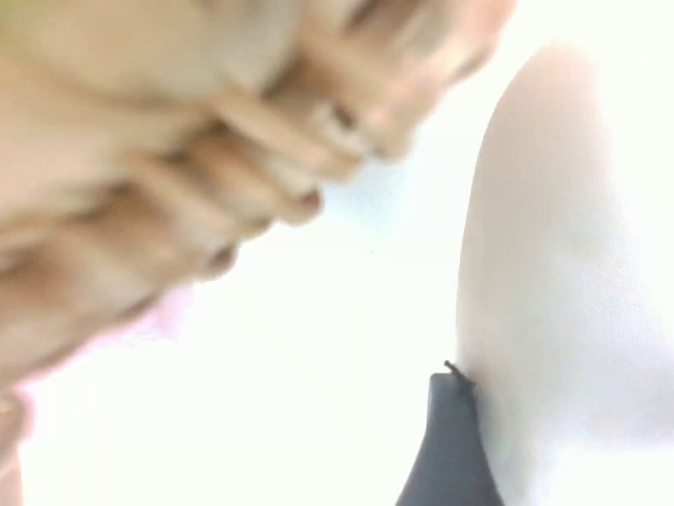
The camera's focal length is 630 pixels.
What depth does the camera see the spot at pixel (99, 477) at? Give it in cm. Its depth is about 17.8 centimeters.
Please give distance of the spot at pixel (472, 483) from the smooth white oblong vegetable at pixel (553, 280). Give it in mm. That's roughly 42 millimeters.
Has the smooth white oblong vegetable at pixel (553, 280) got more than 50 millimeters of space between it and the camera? Yes.
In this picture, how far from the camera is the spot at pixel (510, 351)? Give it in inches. 4.4 inches, roughly.
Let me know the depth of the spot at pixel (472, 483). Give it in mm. I'd estimate 79 millimeters.
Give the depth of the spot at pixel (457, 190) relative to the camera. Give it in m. Approximately 0.163 meters.
